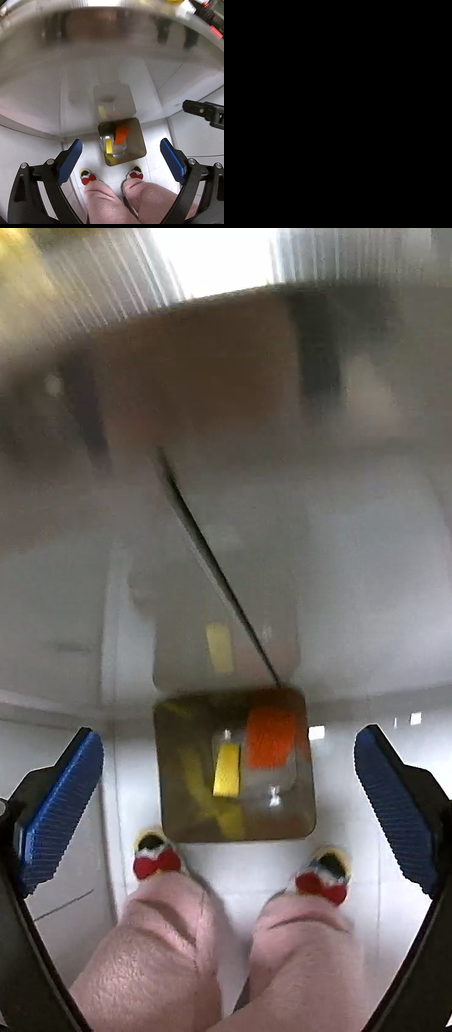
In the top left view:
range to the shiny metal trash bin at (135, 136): 491 millimetres
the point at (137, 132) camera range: 487 millimetres
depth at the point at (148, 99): 305 millimetres
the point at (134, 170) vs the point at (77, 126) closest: The point at (77, 126)
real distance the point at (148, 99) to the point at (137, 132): 227 millimetres
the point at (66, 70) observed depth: 109 millimetres
